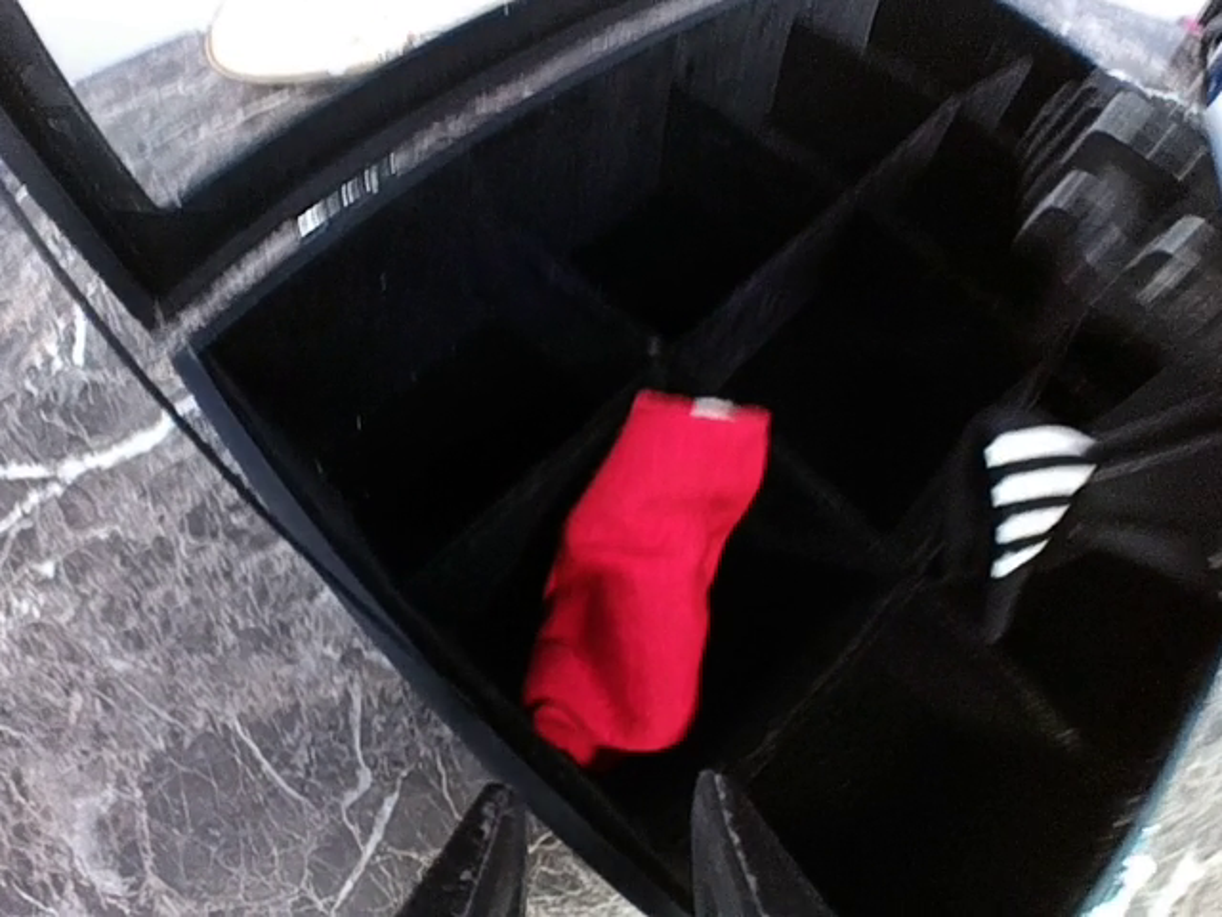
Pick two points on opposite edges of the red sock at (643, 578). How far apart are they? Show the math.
Actual size ≈ 3.6 cm
Edge pixels: (558, 554), (707, 596)
Size in pixels = √((707 - 558)² + (596 - 554)²) = 155 px
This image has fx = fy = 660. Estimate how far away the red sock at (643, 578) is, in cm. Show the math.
Depth = focal length · actual size / size in pixels = 660 · 3.6 / 155 = 15.3 cm
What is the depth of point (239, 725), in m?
0.173
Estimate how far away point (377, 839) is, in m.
0.162
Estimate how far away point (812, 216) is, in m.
0.191
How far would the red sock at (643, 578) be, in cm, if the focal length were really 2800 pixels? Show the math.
Depth = focal length · actual size / size in pixels = 2800 · 3.6 / 155 = 65.0 cm
